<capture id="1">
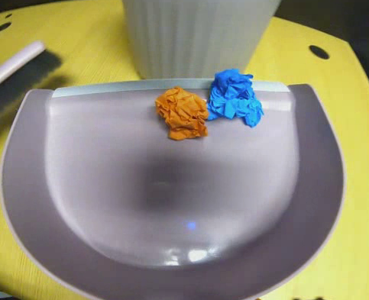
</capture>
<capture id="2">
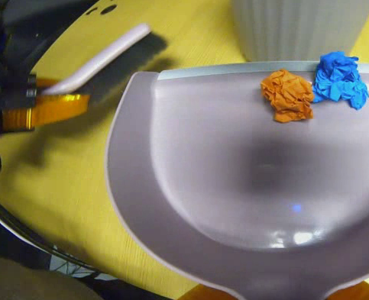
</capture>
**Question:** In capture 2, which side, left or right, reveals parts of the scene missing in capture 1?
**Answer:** left

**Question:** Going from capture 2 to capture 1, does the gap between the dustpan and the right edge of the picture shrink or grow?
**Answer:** grow

